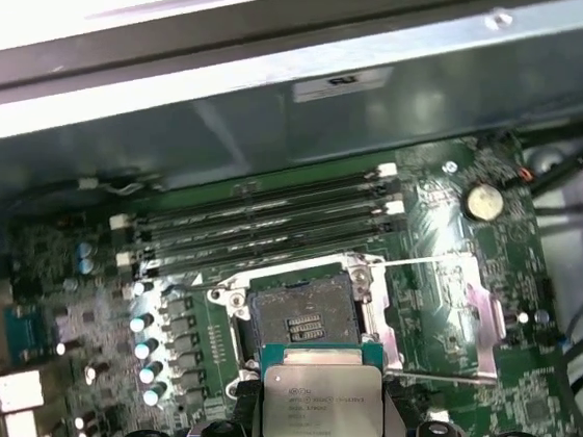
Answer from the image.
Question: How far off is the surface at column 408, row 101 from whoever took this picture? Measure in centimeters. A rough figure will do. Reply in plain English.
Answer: The surface at column 408, row 101 appears at a camera distance of 16 cm.

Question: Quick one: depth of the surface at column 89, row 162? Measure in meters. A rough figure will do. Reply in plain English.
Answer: The depth of the surface at column 89, row 162 is 0.17 m.

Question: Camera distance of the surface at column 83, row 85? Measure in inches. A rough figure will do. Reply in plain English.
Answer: Seen from the camera, the surface at column 83, row 85 lies at a depth of 4 in.

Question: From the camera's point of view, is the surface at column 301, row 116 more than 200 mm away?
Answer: no

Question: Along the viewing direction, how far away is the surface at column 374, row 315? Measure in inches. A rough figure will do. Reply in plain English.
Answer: The surface at column 374, row 315 sits 9 in from the camera.

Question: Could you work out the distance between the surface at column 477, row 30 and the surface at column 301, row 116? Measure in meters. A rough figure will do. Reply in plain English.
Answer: The 3D distance between the surface at column 477, row 30 and the surface at column 301, row 116 comes to 0.07 m.

